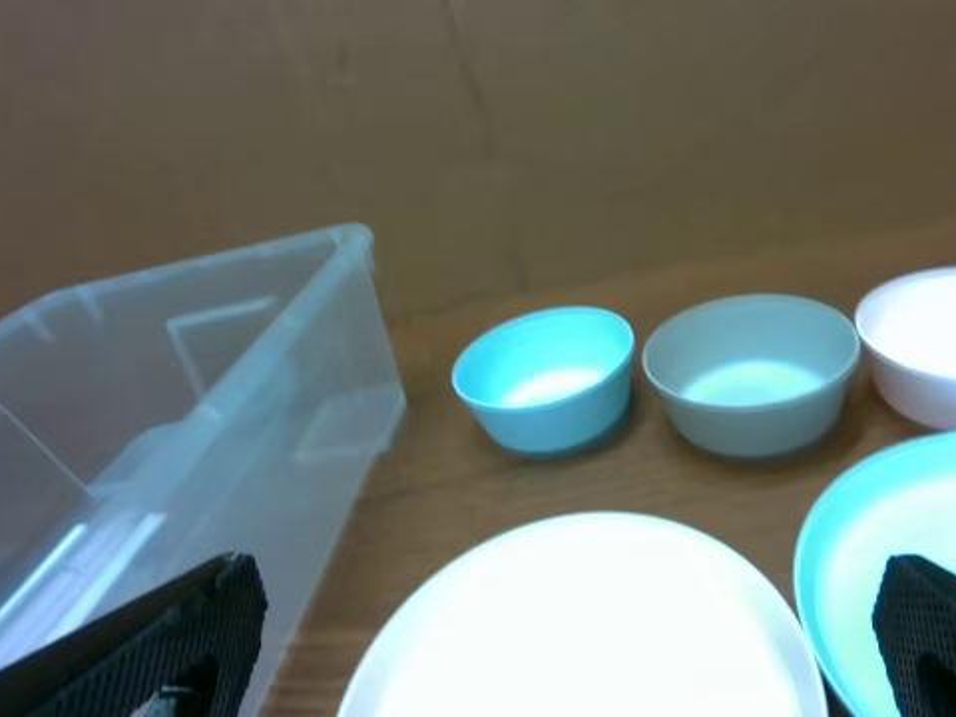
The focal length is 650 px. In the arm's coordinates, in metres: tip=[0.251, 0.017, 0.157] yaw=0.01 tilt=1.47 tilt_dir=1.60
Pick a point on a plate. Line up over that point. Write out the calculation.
Plate: pixel (598, 616)
Going straight down, the gripper lands: below the image
Error right in the image ≈ -0.022 m
Error up in the image ≈ 0.125 m
Image right, in the arm's axes = (cos(yaw), sin(yaw)) = (cos(0.01), sin(0.01)) = (1.000, 0.010)
Image up, in the arm's axes = (-sin(yaw), cos(yaw)) = (-0.010, 1.000)
Move = error right × image right + error up × image up = -0.022 × (1.000, 0.010) + 0.125 × (-0.010, 1.000) = (-0.023, 0.125) m
Goal = tip + move = (0.251, 0.017) + (-0.023, 0.125) = (0.228, 0.142) m
Length of the move = √((-0.023)² + 0.125²) = 0.127 m
Lined up before moving (within 0.02 m)? 0.127 ≥ 0.02, so no
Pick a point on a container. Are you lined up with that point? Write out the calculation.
Container: pixel (749, 359)
Going straight down, the gripper lands: below the image
Error right in the image ≈ 0.089 m
Error up in the image ≈ 0.304 m
Image right, in the arm's axes = (cos(yaw), sin(yaw)) = (cos(0.01), sin(0.01)) = (1.000, 0.010)
Image up, in the arm's axes = (-sin(yaw), cos(yaw)) = (-0.010, 1.000)
Move = error right × image right + error up × image up = 0.089 × (1.000, 0.010) + 0.304 × (-0.010, 1.000) = (0.086, 0.305) m
Goal = tip + move = (0.251, 0.017) + (0.086, 0.305) = (0.337, 0.322) m
Length of the move = √(0.086² + 0.305²) = 0.317 m
Lined up (within 0.02 m)? 0.317 ≥ 0.02, so no
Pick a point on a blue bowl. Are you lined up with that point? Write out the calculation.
Blue bowl: pixel (540, 377)
Going straight down, the gripper lands: below the image
Error right in the image ≈ -0.055 m
Error up in the image ≈ 0.333 m
Image right, in the arm's axes = (cos(yaw), sin(yaw)) = (cos(0.01), sin(0.01)) = (1.000, 0.010)
Image up, in the arm's axes = (-sin(yaw), cos(yaw)) = (-0.010, 1.000)
Move = error right × image right + error up × image up = -0.055 × (1.000, 0.010) + 0.333 × (-0.010, 1.000) = (-0.058, 0.332) m
Goal = tip + move = (0.251, 0.017) + (-0.058, 0.332) = (0.193, 0.349) m
Length of the move = √((-0.058)² + 0.332²) = 0.337 m
Lined up (within 0.02 m)? 0.337 ≥ 0.02, so no
